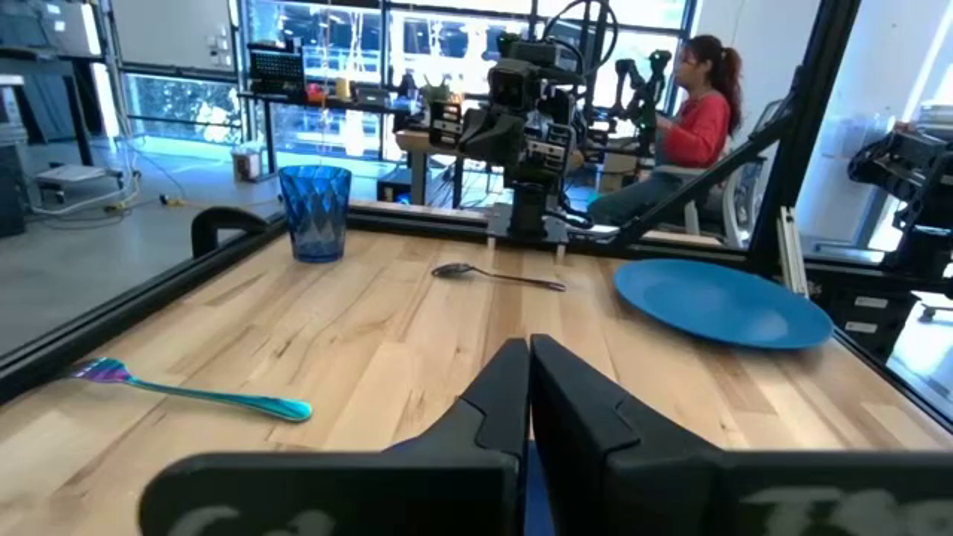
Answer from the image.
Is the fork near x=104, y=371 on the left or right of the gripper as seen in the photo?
left
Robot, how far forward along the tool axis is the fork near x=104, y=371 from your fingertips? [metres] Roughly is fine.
0.21 m
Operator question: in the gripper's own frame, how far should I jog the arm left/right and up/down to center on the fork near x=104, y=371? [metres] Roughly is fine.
left: 0.29 m; down: 0.13 m
